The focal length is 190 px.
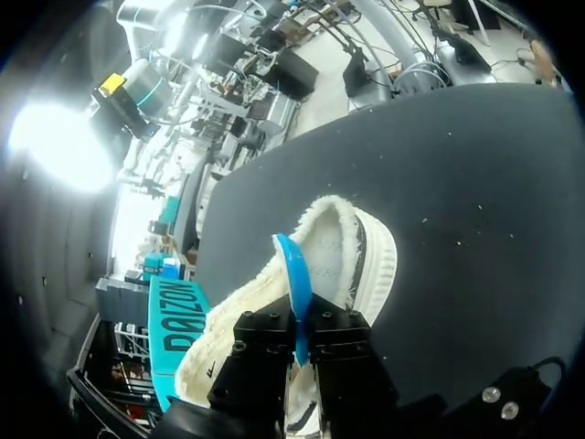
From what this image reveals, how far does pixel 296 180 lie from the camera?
25.2 cm

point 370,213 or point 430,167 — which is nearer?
point 430,167

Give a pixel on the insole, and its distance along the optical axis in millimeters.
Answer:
(294, 275), 105 millimeters

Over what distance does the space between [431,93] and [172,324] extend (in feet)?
1.655

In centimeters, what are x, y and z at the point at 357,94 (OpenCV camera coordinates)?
(27.0, -65.6, 76.2)

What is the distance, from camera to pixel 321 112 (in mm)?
1507

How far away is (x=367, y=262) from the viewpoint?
0.114 metres

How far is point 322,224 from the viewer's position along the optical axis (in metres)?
0.140

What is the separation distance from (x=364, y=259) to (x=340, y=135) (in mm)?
160

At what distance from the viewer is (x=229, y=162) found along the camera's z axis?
283.3cm

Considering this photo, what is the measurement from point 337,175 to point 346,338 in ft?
0.537

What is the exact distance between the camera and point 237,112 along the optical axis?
170.7 centimetres

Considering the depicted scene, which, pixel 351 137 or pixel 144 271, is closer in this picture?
pixel 351 137

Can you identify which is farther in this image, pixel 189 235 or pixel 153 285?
pixel 189 235

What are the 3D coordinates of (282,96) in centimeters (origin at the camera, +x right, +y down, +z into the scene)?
(-21.1, -137.0, 167.5)

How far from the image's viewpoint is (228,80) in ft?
5.390

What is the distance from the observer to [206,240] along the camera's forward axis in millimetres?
530

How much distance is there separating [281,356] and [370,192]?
0.146 metres
